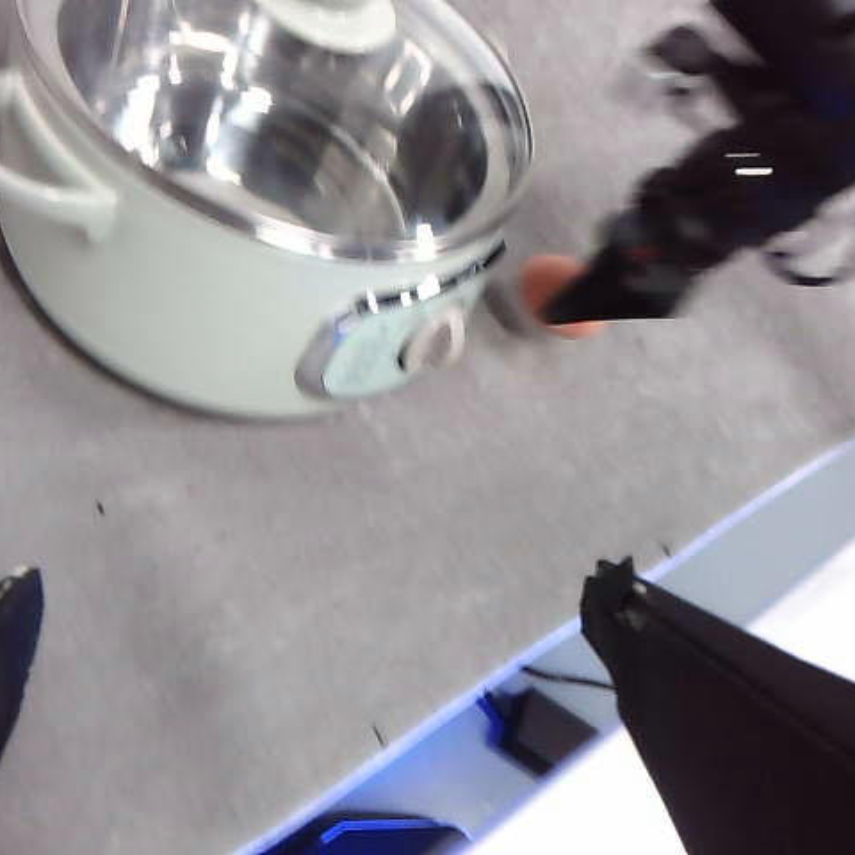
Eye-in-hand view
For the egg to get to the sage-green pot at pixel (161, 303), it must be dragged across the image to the left.
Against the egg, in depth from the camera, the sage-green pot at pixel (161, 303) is closer.
